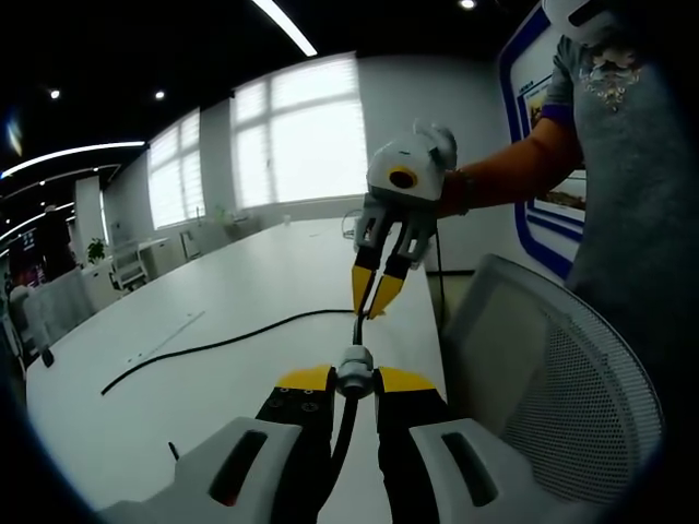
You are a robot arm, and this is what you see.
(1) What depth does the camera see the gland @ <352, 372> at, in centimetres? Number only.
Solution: 10.3
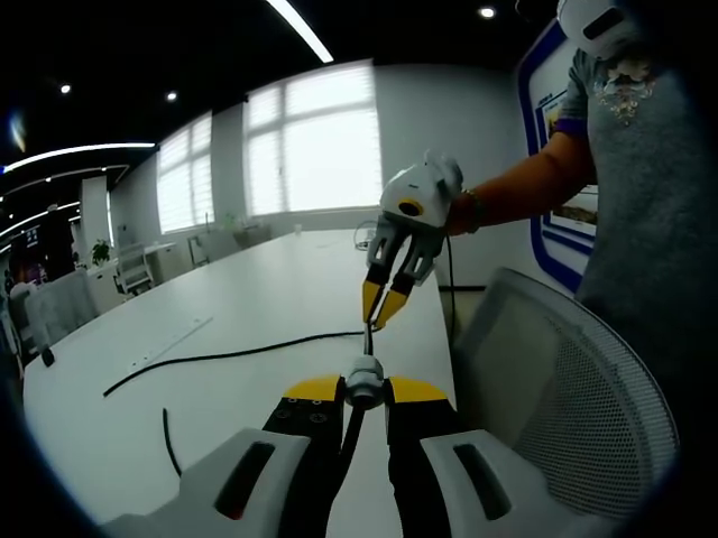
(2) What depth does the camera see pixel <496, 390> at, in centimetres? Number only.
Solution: 25.2
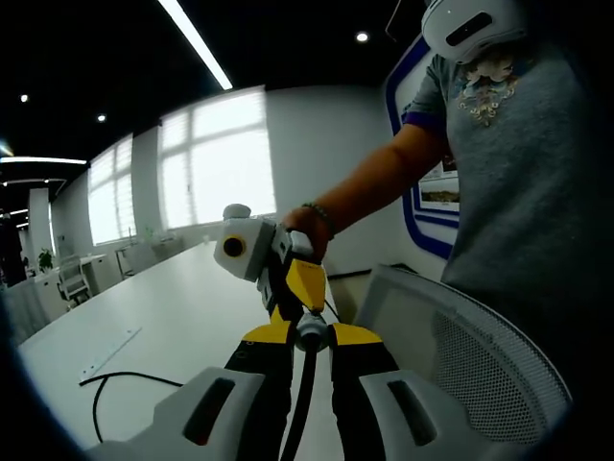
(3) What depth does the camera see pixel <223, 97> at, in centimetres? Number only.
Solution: 229.2
